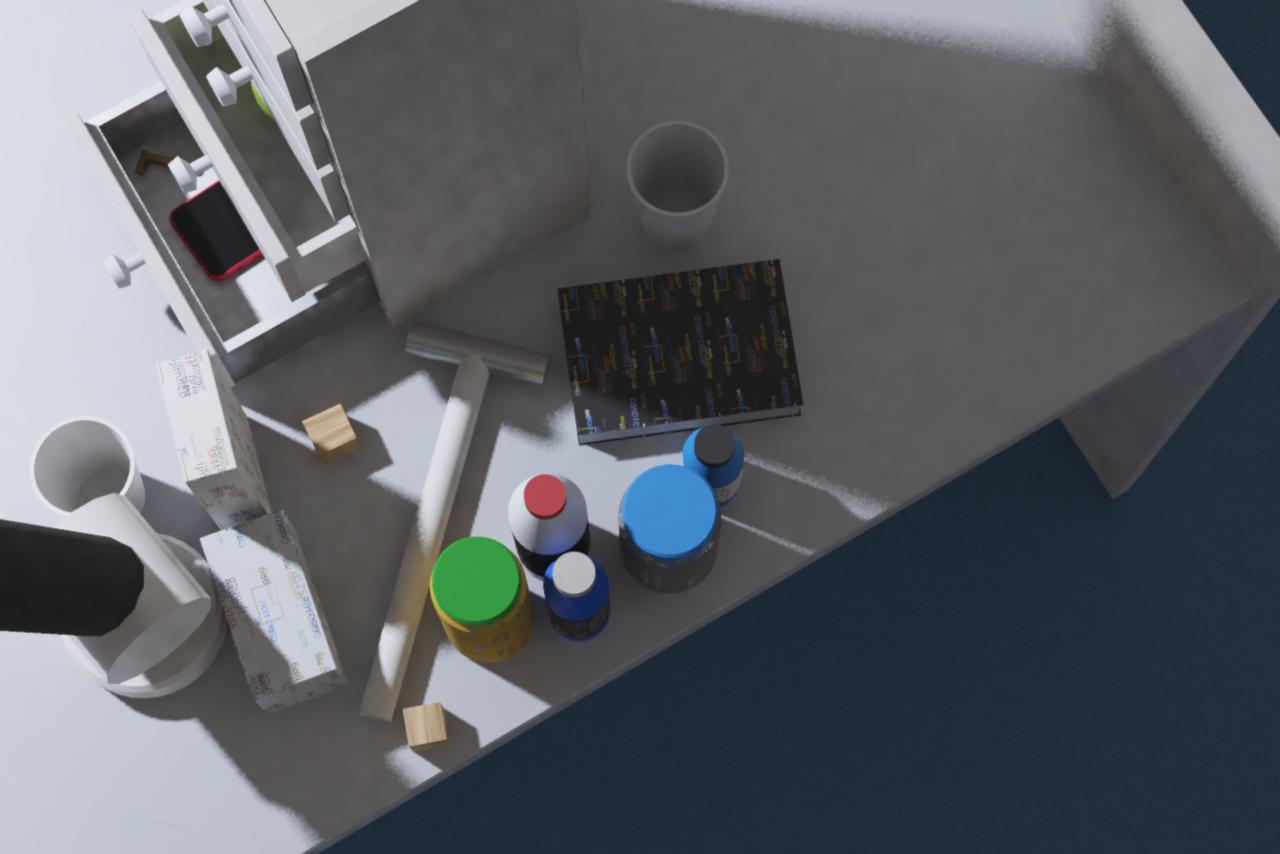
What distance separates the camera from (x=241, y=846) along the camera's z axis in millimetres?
1814

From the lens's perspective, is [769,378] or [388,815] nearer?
[769,378]

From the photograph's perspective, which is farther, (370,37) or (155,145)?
(155,145)

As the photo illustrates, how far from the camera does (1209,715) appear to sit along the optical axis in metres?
2.481

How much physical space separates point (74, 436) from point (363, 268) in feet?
0.816

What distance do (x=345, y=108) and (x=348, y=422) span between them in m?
0.406

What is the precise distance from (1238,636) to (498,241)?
1.019 metres

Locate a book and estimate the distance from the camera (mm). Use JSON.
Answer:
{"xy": [680, 352], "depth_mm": 1882}

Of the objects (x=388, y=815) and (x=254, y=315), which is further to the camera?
(x=388, y=815)

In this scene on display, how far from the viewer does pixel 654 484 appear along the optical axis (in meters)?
1.760

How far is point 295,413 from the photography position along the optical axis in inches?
74.89

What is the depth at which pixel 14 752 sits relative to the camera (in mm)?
1834

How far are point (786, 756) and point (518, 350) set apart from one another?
74.3cm

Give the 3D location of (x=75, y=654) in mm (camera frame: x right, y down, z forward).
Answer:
(-419, 169, 1818)

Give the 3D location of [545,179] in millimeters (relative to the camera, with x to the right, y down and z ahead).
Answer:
(-70, -184, 1814)

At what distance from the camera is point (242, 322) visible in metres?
1.906

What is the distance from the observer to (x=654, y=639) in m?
1.854

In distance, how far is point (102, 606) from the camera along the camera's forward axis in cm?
164.2
